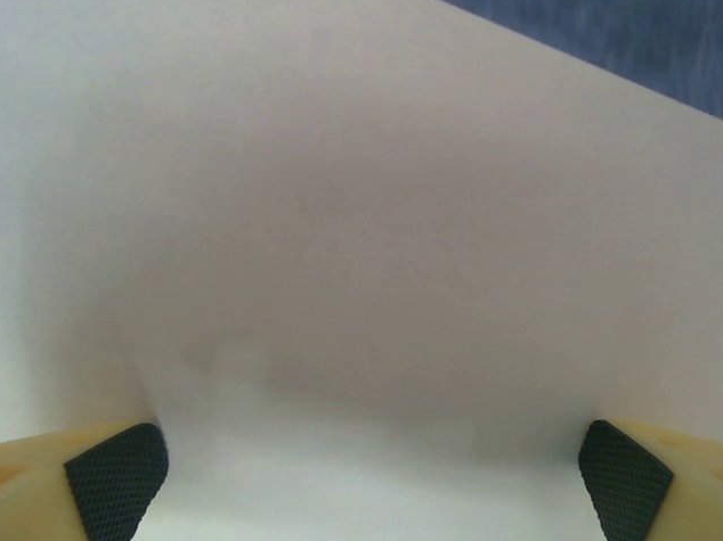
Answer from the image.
From where the camera is, is the point at 658,145 the more distant one compared to the point at 336,507?
no
From where the camera is, is the point at 326,492 the more distant one compared to the point at 18,93?
yes
depth of the point at 663,236
(Unit: inches) A rough figure will do. Just the number.
3
Between the point at 18,93 and the point at 326,492, what's the distance? (Unit: inches) A rough figure will do. Just the number.
4
In the actual world, the point at 165,210 is how far from the point at 336,507? (Unit: inches) A rough figure will do. Just the number.
3
What's the distance to the point at 165,210 from the camera position? (Unit: inches) A rough figure will do. Just the number.
3
